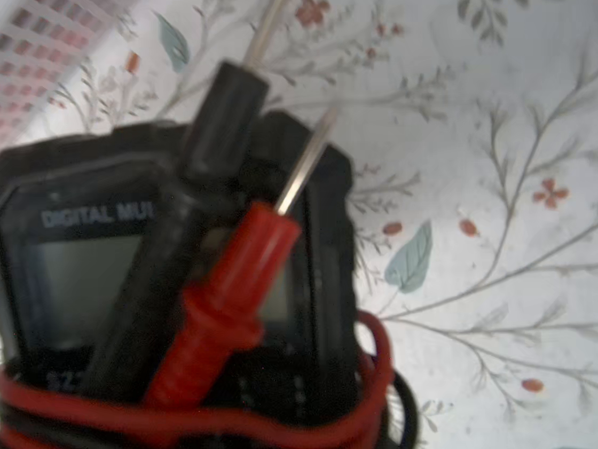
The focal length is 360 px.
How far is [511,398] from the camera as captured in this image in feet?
0.657

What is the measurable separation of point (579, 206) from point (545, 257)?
0.079ft

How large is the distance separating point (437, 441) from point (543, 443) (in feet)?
0.142

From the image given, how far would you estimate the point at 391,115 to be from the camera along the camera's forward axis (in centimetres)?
18.8

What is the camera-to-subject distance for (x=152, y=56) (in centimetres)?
17.8

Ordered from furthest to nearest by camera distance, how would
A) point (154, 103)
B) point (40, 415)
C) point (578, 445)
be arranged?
point (578, 445)
point (154, 103)
point (40, 415)

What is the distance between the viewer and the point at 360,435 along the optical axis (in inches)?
2.73

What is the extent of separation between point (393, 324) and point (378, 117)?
0.094 meters

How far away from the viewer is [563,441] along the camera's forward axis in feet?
0.663

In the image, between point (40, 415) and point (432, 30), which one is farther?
point (432, 30)

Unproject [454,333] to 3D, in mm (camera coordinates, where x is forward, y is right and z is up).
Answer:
(197, 69, -48)

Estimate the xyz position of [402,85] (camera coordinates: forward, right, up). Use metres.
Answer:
(0.187, 0.045, 0.061)

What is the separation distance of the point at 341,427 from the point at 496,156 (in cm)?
15.9

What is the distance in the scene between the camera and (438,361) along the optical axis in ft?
0.650

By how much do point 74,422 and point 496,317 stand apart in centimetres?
18.9

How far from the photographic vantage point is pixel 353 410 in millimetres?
71

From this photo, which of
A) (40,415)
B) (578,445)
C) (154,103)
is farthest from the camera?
(578,445)

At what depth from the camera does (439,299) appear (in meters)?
0.196

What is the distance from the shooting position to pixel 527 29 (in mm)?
186

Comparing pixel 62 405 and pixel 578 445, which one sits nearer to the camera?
pixel 62 405

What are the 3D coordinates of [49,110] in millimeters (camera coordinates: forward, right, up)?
(178, -143, 62)

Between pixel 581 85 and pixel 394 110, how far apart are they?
72mm
